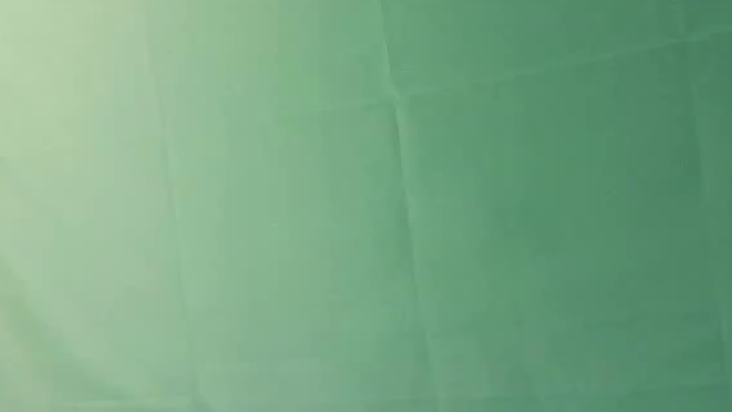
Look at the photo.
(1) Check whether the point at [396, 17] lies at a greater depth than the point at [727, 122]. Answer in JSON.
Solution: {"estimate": true}
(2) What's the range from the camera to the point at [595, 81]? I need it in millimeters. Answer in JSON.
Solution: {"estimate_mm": 701}
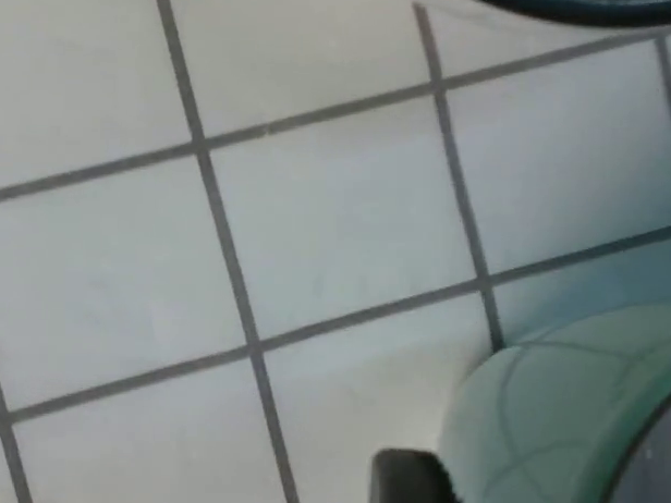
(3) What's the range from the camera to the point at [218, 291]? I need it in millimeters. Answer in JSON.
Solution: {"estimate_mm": 180}
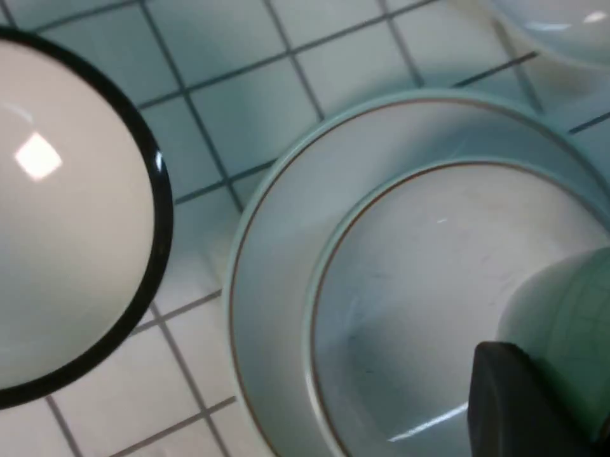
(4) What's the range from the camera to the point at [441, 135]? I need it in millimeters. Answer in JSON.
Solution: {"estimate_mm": 214}
